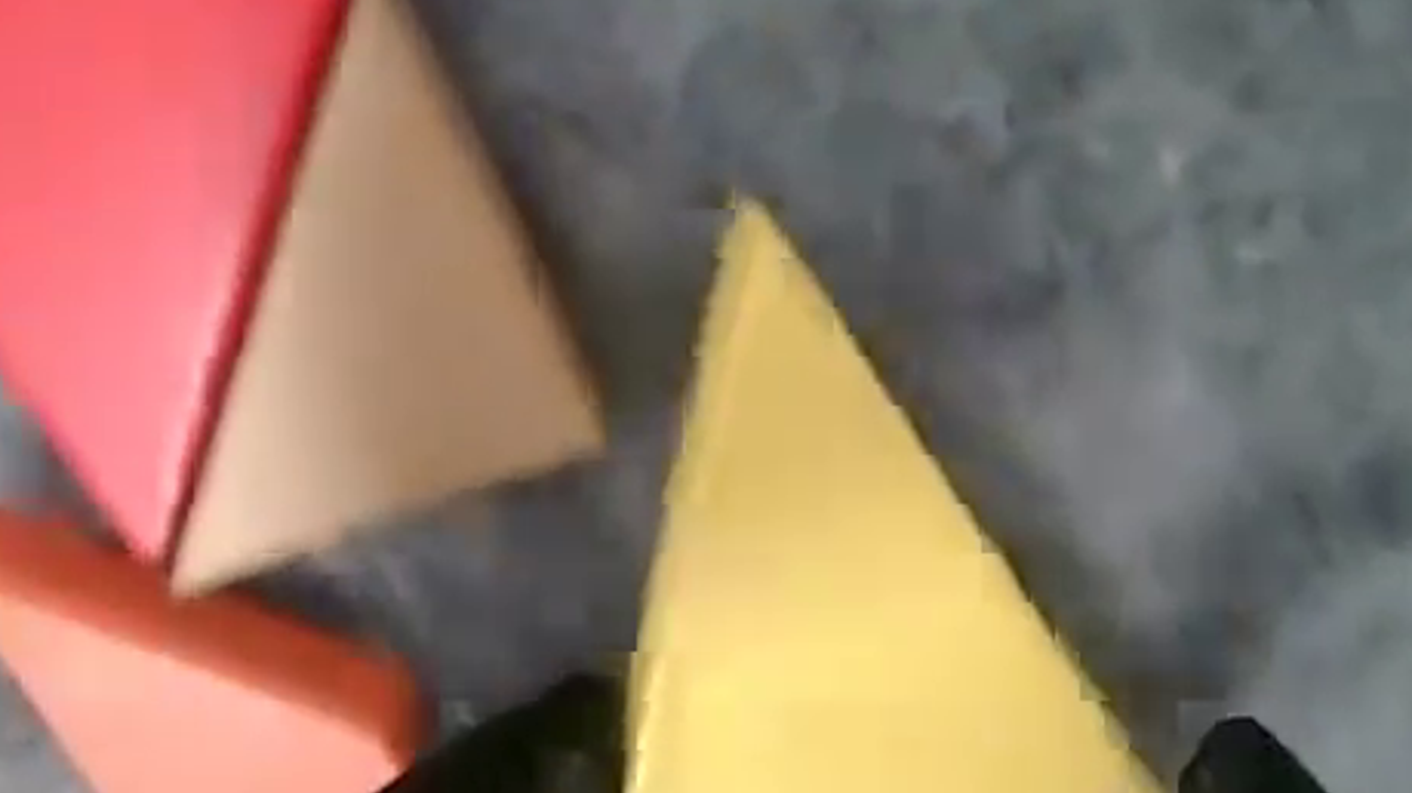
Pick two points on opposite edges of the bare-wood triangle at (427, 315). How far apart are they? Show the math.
Real span ≈ 2.1 cm
Edges: (270, 266), (581, 364)
Span in the image = √((581 − 270)² + (364 − 266)²) = 326 px
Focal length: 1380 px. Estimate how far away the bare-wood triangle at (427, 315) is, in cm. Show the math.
Depth = focal length × real span / span in the image = 1380 × 2.1 / 326 = 8.9 cm
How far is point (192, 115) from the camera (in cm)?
8.3
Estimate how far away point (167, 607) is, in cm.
10.8
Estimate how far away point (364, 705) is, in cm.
11.3
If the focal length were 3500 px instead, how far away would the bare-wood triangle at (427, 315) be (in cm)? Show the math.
Depth = focal length × real span / span in the image = 3500 × 2.1 / 326 = 22.5 cm
